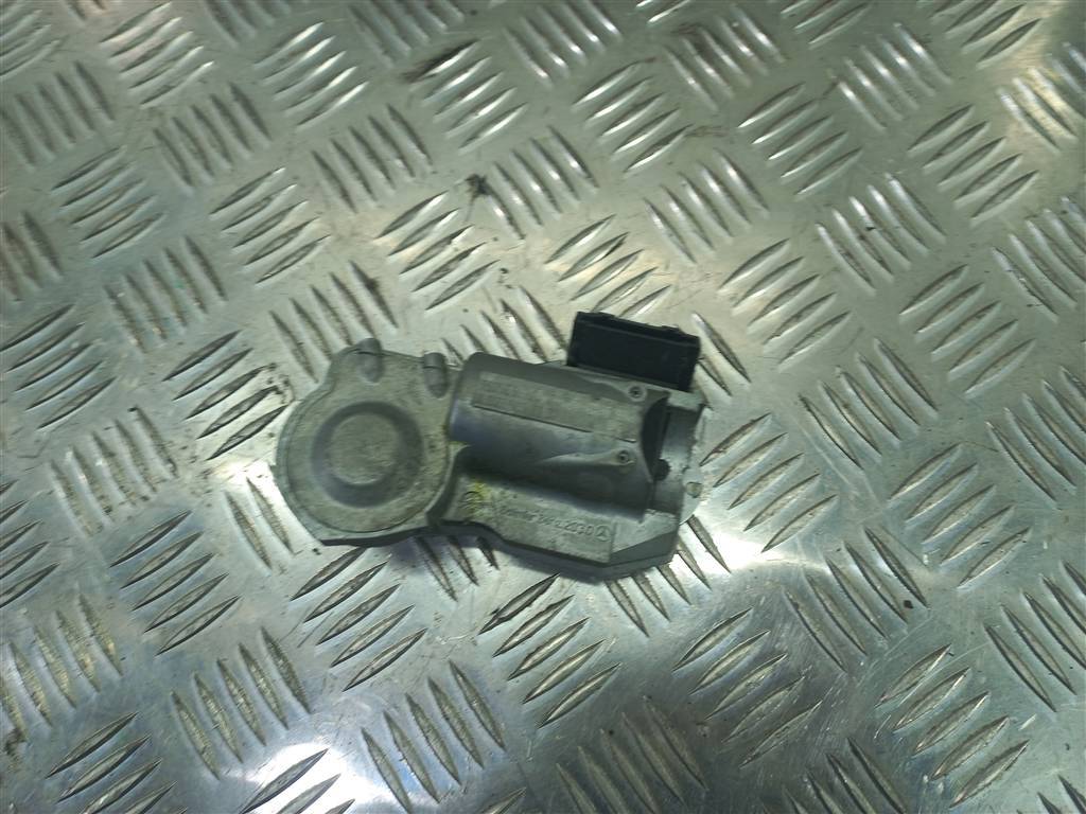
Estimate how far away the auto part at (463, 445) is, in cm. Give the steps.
Edge pixels: (279, 434), (699, 483)
Physical size ≈ 12.0 cm
Apparent size = √((699 − 279)² + (483 − 434)²) = 423 px
Focal length ≈ 780 px
Depth = focal length × physical size / apparent size = 780 × 12.0 / 423 = 22.1 cm
